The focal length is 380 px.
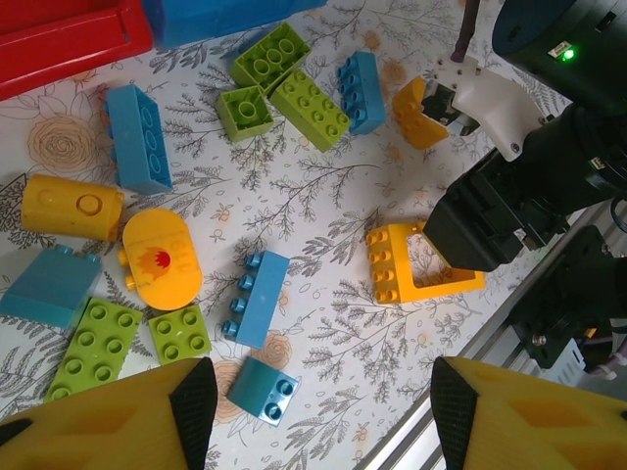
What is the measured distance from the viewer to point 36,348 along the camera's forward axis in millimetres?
221

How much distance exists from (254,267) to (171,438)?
196mm

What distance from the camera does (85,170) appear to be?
24.9 cm

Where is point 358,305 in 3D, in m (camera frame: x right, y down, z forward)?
(0.034, 0.059, 0.318)

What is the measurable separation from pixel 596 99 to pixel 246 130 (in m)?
0.209

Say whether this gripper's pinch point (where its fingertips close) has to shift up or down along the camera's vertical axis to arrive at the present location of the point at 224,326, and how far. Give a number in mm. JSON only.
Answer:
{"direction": "down", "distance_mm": 27}

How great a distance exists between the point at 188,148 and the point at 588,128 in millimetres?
251

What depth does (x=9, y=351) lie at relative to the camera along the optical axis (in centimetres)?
21.6

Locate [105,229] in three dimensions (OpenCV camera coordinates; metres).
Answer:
(-0.126, -0.004, 0.226)

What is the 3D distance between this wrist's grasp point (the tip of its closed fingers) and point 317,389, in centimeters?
21.3

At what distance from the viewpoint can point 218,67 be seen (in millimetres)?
303

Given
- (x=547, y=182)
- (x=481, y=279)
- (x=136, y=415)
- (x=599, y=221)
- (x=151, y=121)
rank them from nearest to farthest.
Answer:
1. (x=136, y=415)
2. (x=547, y=182)
3. (x=151, y=121)
4. (x=481, y=279)
5. (x=599, y=221)

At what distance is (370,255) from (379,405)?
12.4cm

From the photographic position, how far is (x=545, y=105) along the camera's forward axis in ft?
1.603

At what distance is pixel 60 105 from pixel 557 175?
31.3 centimetres

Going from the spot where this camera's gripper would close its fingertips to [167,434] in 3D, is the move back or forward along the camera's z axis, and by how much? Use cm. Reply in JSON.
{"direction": "back", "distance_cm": 2.7}

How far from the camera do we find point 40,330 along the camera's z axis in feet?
0.733

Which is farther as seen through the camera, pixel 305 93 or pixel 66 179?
pixel 305 93

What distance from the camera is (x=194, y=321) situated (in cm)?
24.2

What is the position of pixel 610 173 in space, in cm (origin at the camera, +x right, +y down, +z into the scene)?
(15.2, -3.2, 19.5)

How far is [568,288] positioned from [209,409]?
17.16 inches

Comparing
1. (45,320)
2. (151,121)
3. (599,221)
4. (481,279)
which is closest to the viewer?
(45,320)

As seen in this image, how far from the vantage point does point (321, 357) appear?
0.296 m

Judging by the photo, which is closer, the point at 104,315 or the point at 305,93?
the point at 104,315

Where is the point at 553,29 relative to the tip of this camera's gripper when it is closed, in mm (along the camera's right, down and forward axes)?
(89, -113, 51)

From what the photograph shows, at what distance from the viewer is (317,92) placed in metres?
0.315
